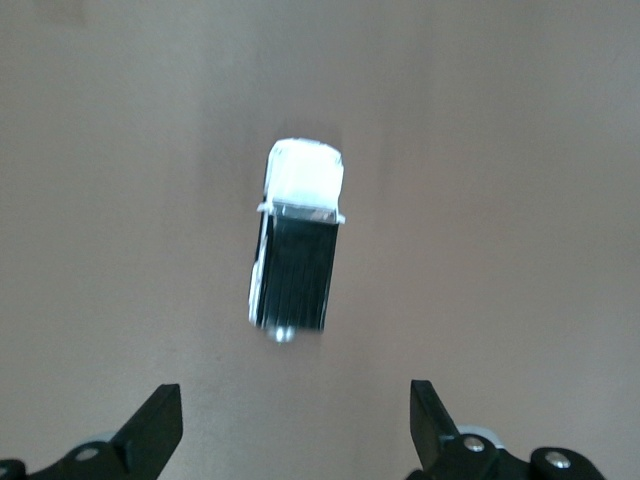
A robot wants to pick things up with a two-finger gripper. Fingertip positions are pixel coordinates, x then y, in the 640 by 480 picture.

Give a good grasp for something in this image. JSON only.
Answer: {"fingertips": [[243, 228], [345, 240]]}

